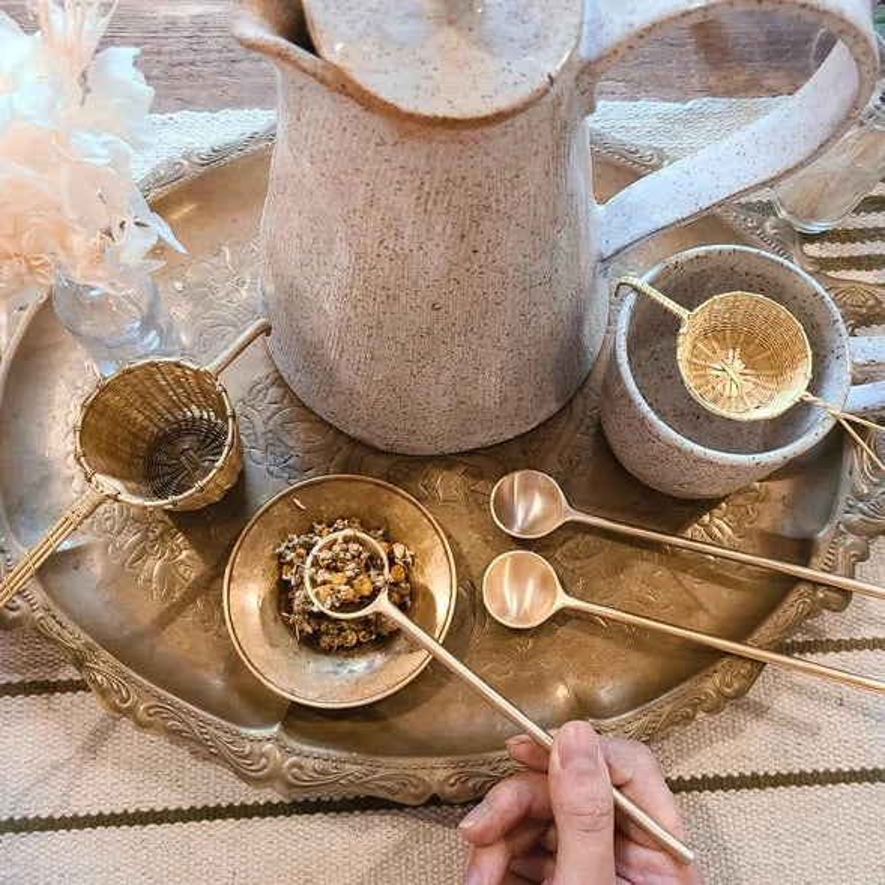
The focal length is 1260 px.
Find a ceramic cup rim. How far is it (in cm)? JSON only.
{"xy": [694, 445], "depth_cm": 43.1}
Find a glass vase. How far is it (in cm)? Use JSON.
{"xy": [116, 320], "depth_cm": 47.3}
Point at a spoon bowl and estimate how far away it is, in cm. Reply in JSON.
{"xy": [528, 504], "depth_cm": 48.0}
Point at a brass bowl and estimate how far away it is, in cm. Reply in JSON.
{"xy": [266, 589], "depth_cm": 46.1}
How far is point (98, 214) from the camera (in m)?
0.410
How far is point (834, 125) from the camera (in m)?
0.377
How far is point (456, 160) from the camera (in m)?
0.360
